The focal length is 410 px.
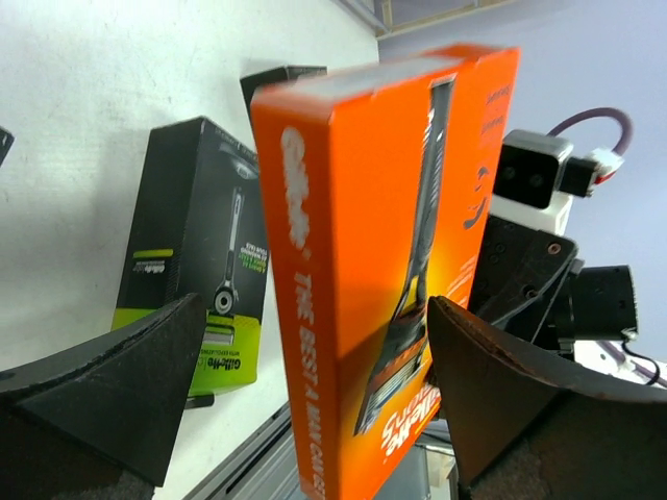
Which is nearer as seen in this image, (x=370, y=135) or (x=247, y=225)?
(x=370, y=135)

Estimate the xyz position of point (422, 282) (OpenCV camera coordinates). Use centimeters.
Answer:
(3.1, 1.0, 14.1)

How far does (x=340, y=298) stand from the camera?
0.105 meters

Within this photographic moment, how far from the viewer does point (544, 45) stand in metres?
0.728

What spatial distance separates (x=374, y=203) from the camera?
0.325 feet

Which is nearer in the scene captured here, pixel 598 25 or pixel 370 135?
pixel 370 135

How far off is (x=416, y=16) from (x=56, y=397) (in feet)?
2.906

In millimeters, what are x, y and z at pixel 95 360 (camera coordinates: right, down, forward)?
(-49, 22, 85)

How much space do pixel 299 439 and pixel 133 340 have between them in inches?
3.32

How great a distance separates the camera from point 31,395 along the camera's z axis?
6.4 cm

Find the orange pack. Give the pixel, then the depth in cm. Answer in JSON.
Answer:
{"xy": [302, 240], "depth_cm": 9.9}

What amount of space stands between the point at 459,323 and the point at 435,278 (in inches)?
1.36

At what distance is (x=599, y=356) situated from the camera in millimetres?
384

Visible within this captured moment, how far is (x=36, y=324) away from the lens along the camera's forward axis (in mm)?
235

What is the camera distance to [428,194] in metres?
0.119

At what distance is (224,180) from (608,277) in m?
0.294

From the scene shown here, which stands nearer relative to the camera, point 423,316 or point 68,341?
point 423,316

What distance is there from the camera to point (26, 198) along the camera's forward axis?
232mm
